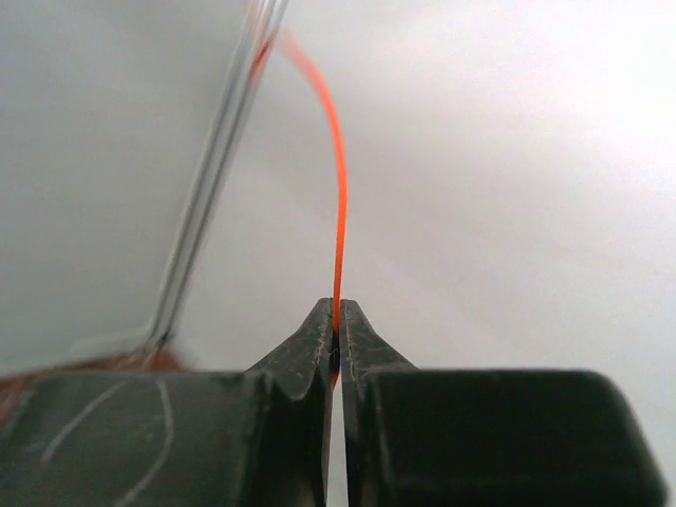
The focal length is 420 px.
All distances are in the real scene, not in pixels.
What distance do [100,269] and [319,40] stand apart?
430mm

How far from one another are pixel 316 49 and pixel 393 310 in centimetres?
33.4

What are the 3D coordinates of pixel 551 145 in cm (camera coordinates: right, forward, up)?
(18.3, 35.6, 9.7)

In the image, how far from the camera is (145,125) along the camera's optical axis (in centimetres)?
52.9

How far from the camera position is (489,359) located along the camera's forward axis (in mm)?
387

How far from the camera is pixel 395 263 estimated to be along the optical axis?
1.469ft

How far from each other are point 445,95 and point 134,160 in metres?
0.398

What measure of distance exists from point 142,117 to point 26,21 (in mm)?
142

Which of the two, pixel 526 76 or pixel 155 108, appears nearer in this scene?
pixel 526 76

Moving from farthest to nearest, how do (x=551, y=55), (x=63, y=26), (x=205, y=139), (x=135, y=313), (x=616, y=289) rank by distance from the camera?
(x=135, y=313), (x=205, y=139), (x=63, y=26), (x=551, y=55), (x=616, y=289)

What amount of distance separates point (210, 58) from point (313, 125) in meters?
0.174

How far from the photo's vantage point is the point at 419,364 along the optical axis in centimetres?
43.2

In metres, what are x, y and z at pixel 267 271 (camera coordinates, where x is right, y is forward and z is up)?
(-0.100, 0.568, -0.021)

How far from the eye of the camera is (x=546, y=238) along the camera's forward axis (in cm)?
35.8

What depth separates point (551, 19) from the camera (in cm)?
35.8

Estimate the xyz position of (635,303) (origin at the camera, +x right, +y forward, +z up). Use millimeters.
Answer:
(229, 319, -36)

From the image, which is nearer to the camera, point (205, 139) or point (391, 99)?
point (391, 99)

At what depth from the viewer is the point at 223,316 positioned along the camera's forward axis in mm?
629

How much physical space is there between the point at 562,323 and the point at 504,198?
121 mm

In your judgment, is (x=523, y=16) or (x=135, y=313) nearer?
(x=523, y=16)

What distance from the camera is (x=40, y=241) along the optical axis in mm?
505

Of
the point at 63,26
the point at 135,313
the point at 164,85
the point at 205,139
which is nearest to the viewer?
the point at 63,26

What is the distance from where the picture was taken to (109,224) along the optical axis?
21.99 inches
